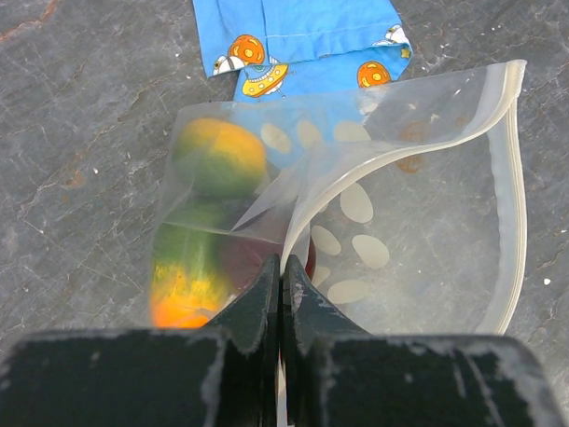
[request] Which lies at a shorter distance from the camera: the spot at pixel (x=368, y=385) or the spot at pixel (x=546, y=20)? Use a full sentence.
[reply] Comparing how far the spot at pixel (x=368, y=385) and the spot at pixel (x=546, y=20) are from the camera, the nearer is the spot at pixel (x=368, y=385).
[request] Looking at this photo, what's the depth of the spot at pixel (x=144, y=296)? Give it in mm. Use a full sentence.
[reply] The scene depth at the spot at pixel (x=144, y=296) is 333 millimeters.
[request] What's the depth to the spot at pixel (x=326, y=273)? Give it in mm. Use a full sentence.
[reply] Relative to the camera, the spot at pixel (x=326, y=273) sits at a depth of 345 millimeters.
